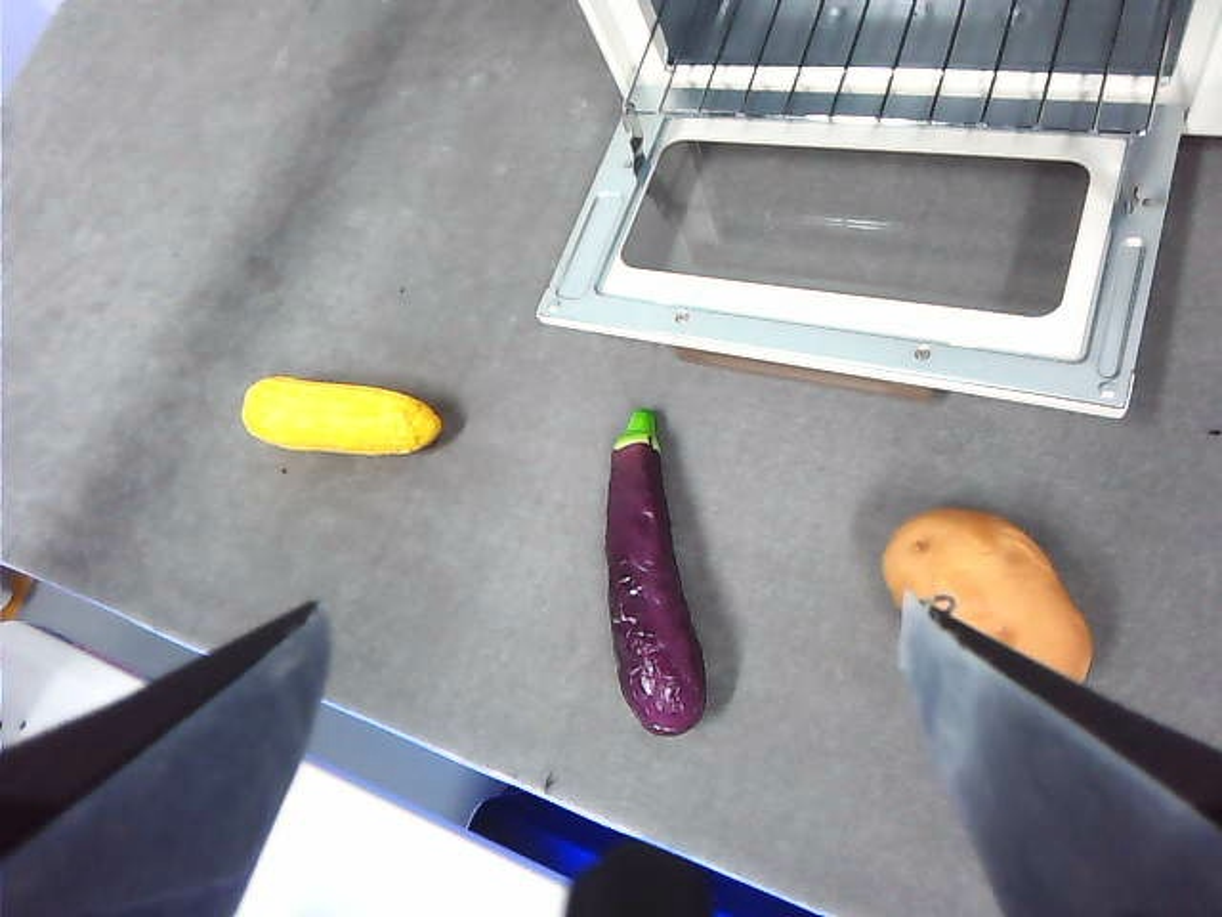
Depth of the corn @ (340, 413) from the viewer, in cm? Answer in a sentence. In camera coordinates, the corn @ (340, 413) has a depth of 49.5 cm.
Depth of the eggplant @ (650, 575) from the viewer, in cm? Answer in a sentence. In camera coordinates, the eggplant @ (650, 575) has a depth of 40.7 cm.
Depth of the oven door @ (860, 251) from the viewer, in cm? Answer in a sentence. In camera coordinates, the oven door @ (860, 251) has a depth of 47.8 cm.
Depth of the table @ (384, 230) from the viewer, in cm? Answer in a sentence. In camera coordinates, the table @ (384, 230) has a depth of 59.4 cm.
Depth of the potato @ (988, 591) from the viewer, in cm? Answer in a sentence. In camera coordinates, the potato @ (988, 591) has a depth of 34.1 cm.
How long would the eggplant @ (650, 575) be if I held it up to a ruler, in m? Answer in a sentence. A ruler laid along the eggplant @ (650, 575) would read about 0.153 m.
